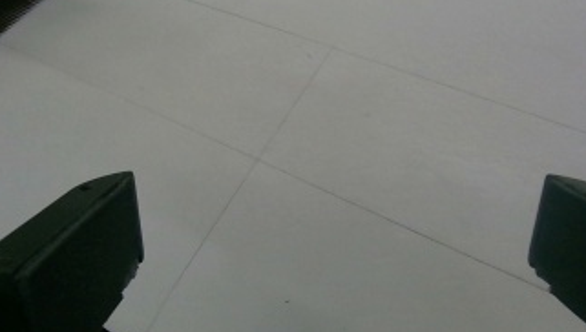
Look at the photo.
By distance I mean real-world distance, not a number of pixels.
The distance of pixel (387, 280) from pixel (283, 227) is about 56 mm.
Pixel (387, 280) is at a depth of 185 mm.
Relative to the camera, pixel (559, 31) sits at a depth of 246 mm.
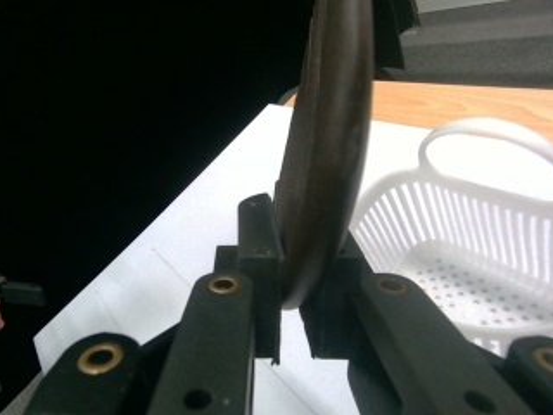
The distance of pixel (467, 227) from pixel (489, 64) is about 1398 mm.
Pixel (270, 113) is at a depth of 610 mm.
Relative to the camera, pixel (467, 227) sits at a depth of 280 mm.
